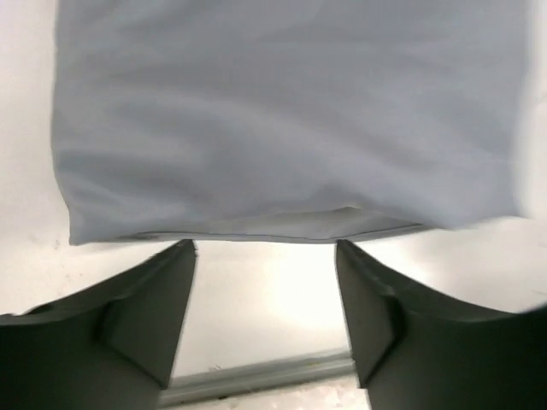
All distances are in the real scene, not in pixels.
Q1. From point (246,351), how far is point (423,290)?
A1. Approximately 29.8 cm.

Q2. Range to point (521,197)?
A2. Approximately 34.9 cm.

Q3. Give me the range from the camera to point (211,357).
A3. Approximately 34.6 cm.

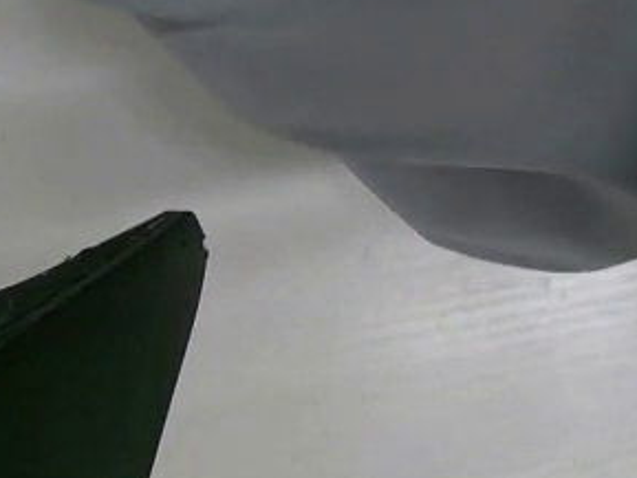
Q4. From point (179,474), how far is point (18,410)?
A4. Approximately 13.0 cm.

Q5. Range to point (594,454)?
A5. Approximately 23.1 cm.

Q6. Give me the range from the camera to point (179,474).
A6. Approximately 22.5 cm.

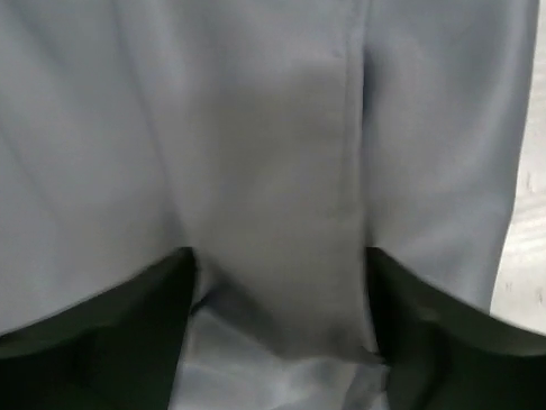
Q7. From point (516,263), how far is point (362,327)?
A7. Approximately 6.5 cm.

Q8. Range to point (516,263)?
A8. Approximately 16.4 cm.

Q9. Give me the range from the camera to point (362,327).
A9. Approximately 16.4 cm.

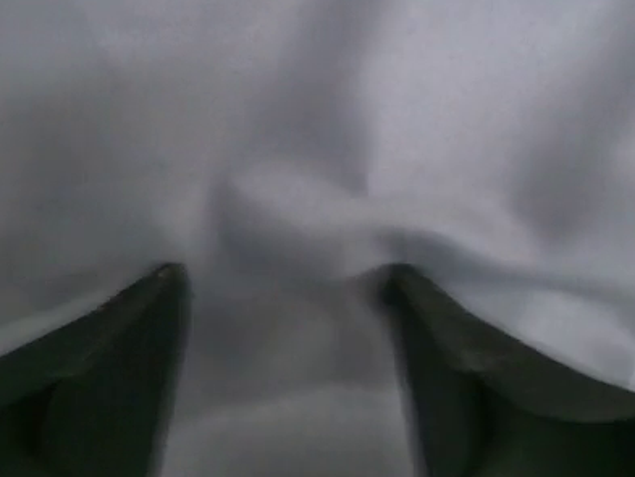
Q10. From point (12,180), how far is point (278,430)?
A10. Approximately 8.4 cm.

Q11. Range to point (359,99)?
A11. Approximately 13.5 cm.

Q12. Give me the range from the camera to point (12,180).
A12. Approximately 13.3 cm.

